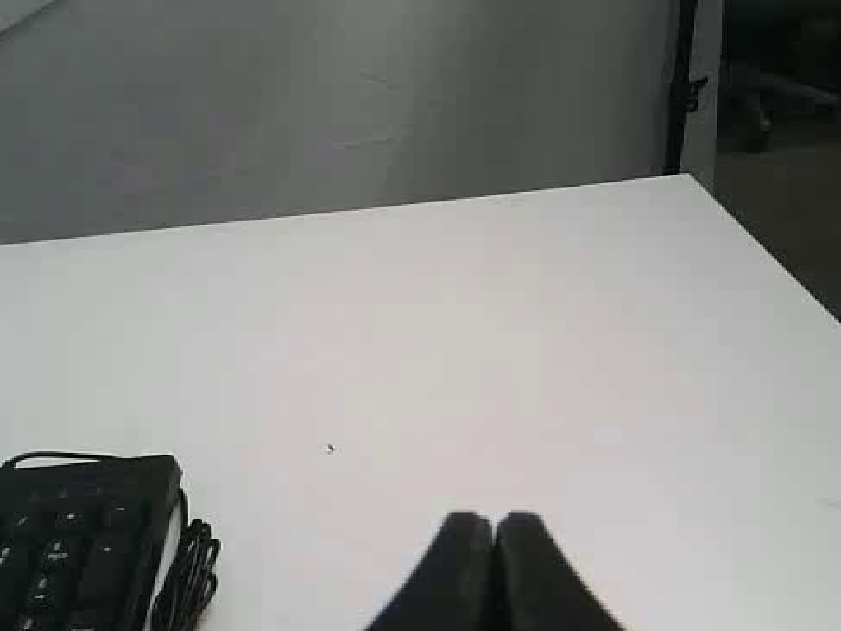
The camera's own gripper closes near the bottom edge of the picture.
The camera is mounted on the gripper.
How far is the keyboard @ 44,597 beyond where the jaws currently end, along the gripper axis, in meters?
0.153 meters
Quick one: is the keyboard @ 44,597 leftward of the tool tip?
Yes
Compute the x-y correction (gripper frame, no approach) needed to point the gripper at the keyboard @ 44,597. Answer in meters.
Left: 0.151 meters, then down: 0.100 meters
